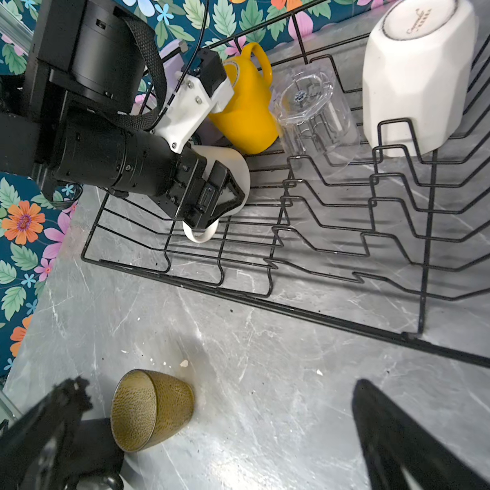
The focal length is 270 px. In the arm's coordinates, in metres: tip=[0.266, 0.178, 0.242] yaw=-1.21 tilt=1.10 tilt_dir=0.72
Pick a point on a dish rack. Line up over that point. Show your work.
Dish rack: pixel (419, 252)
Spot straight below the gripper: (348, 399)
Offset right in the image: about 0.093 m
Offset up in the image: about 0.117 m
Image right, in the arm's axes = (cos(yaw), sin(yaw)) = (cos(-1.21), sin(-1.21)) = (0.353, -0.936)
Image up, in the arm's axes = (-sin(yaw), cos(yaw)) = (0.936, 0.353)
Move = offset right * image right + offset up * image up = 0.093 * (0.353, -0.936) + 0.117 * (0.936, 0.353) = (0.142, -0.046) m
New position = tip + move = (0.266, 0.178) + (0.142, -0.046) = (0.408, 0.132) m
Distance to move = sqrt(0.142^2 + (-0.046)^2) = 0.149 m
Lined up to begin with (within 0.02 m)? 0.149 >= 0.02, so no
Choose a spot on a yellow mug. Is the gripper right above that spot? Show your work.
Yellow mug: pixel (245, 123)
Spot straight below the gripper: (348, 399)
Offset right in the image: about -0.035 m
Offset up in the image: about 0.285 m
Image right, in the arm's axes = (cos(yaw), sin(yaw)) = (cos(-1.21), sin(-1.21)) = (0.353, -0.936)
Image up, in the arm's axes = (-sin(yaw), cos(yaw)) = (0.936, 0.353)
Move = offset right * image right + offset up * image up = -0.035 * (0.353, -0.936) + 0.285 * (0.936, 0.353) = (0.254, 0.133) m
New position = tip + move = (0.266, 0.178) + (0.254, 0.133) = (0.520, 0.311) m
Distance to move = sqrt(0.254^2 + 0.133^2) = 0.287 m
Lined up (within 0.02 m)? 0.287 >= 0.02, so no
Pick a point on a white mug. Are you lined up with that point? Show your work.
White mug: pixel (422, 38)
Spot straight below the gripper: (348, 399)
Offset right in the image: about 0.128 m
Offset up in the image: about 0.211 m
Image right, in the arm's axes = (cos(yaw), sin(yaw)) = (cos(-1.21), sin(-1.21)) = (0.353, -0.936)
Image up, in the arm's axes = (-sin(yaw), cos(yaw)) = (0.936, 0.353)
Move = offset right * image right + offset up * image up = 0.128 * (0.353, -0.936) + 0.211 * (0.936, 0.353) = (0.243, -0.045) m
New position = tip + move = (0.266, 0.178) + (0.243, -0.045) = (0.509, 0.133) m
Distance to move = sqrt(0.243^2 + (-0.045)^2) = 0.247 m
Lined up (within 0.02 m)? 0.247 >= 0.02, so no
